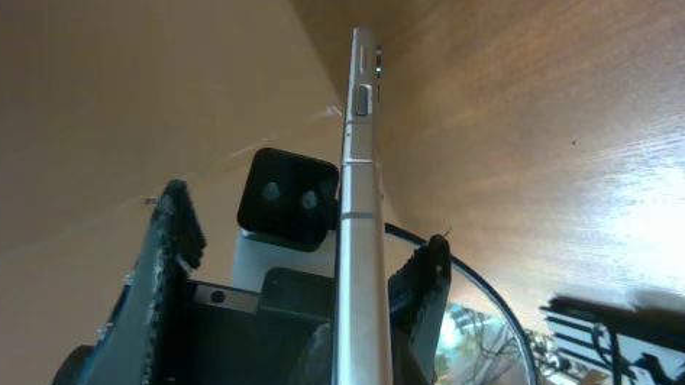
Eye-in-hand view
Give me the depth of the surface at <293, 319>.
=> 19.0 cm.
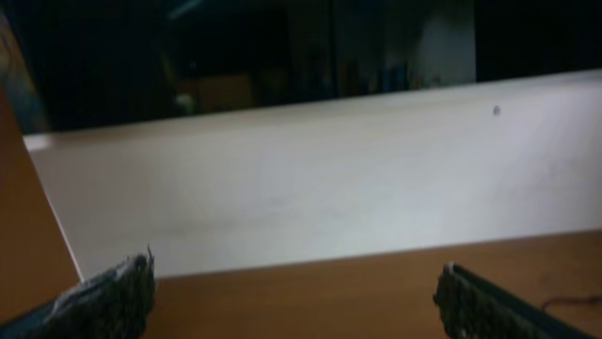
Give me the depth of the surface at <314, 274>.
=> 73.3 cm.
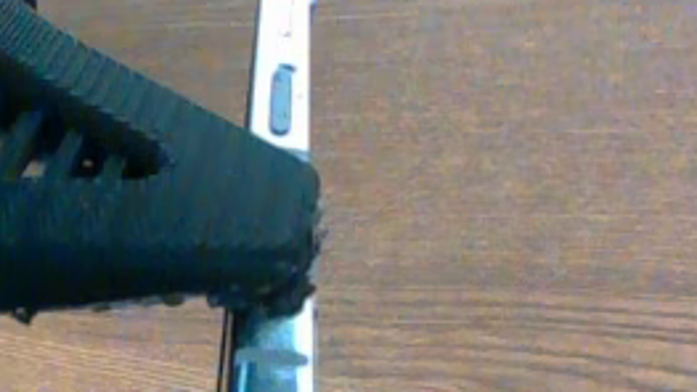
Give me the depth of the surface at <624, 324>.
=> 31.3 cm.
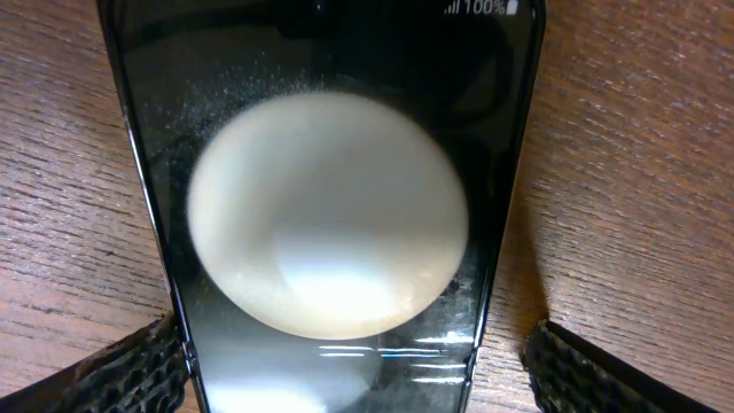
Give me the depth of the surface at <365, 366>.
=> 9.7 cm.
